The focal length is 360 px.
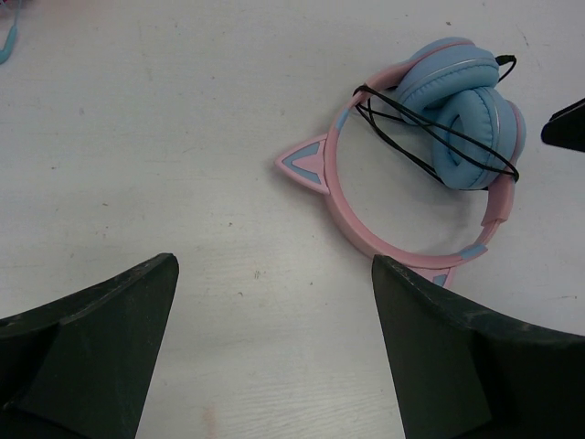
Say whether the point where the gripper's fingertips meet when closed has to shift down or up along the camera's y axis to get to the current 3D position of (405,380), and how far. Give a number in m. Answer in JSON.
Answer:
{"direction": "down", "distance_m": 0.032}

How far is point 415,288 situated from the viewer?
10.3 centimetres

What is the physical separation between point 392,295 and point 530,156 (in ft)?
1.202

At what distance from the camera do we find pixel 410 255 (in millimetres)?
280

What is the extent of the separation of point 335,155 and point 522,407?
261 mm

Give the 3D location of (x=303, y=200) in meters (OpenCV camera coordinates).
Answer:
(0.015, -0.019, 0.309)

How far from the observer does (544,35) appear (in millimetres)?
456

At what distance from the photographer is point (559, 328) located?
0.331m

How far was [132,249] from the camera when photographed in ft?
0.869

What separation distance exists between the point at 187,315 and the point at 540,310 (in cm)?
31.9

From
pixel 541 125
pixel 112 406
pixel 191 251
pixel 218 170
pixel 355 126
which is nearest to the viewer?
pixel 112 406

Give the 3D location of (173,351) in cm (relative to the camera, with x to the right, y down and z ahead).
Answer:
(-7.9, 9.0, 25.1)

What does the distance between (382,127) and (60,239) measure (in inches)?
11.56

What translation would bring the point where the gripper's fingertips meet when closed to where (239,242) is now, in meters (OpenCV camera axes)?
(-0.032, -0.001, 0.136)

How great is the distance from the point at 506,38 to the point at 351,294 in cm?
38.7

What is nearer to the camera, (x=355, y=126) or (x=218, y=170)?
(x=218, y=170)

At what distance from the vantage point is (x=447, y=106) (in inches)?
12.35

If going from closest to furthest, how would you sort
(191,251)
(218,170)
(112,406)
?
(112,406) → (191,251) → (218,170)

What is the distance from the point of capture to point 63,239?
25.5cm

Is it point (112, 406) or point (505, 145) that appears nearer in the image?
point (112, 406)

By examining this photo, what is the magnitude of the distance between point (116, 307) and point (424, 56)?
1.055 feet

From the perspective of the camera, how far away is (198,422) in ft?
0.794

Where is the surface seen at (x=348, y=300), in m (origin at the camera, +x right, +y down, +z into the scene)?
(0.051, 0.063, 0.292)

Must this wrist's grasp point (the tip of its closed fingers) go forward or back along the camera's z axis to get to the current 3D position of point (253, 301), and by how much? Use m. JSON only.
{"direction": "forward", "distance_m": 0.125}

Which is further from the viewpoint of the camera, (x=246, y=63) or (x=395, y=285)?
(x=246, y=63)

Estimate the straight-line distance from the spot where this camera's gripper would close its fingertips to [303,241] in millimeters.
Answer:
150

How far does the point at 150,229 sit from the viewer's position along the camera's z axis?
0.892 feet
